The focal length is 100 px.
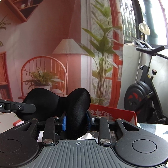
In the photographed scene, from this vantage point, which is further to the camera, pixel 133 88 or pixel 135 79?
pixel 135 79

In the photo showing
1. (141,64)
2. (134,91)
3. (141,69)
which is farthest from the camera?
(141,64)

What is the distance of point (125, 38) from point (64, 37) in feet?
3.639

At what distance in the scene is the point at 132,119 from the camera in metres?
0.285

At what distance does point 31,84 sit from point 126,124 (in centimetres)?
86.6

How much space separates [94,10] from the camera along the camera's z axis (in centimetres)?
68.9

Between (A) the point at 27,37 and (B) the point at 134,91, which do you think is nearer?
(A) the point at 27,37

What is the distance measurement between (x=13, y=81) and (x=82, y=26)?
78.6 cm

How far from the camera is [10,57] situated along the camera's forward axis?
2.177 feet

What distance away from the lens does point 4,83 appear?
70.7 cm

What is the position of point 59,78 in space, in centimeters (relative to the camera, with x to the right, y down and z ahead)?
(-20.8, -4.7, 81.2)

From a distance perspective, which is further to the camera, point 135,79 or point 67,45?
point 135,79

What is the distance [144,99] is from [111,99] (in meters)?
0.359

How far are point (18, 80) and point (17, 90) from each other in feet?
0.349

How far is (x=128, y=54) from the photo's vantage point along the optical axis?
1206 mm

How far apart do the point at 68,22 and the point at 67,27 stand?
0.053 m

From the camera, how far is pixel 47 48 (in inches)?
28.41

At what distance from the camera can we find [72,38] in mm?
734

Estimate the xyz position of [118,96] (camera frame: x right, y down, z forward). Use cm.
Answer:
(36.1, 12.4, 95.2)

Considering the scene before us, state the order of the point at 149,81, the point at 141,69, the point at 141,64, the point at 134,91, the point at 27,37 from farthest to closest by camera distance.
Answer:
the point at 141,64, the point at 134,91, the point at 141,69, the point at 149,81, the point at 27,37

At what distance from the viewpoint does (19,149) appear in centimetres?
3.8

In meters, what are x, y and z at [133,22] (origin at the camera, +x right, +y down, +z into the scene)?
(0.912, -1.137, 1.334)

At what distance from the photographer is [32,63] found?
729 millimetres
